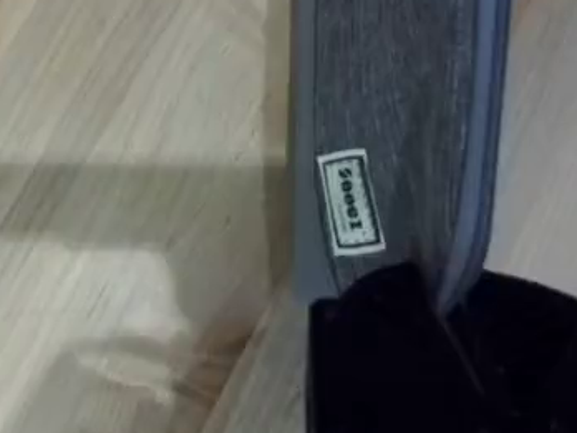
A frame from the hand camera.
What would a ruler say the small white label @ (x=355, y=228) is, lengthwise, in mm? 35
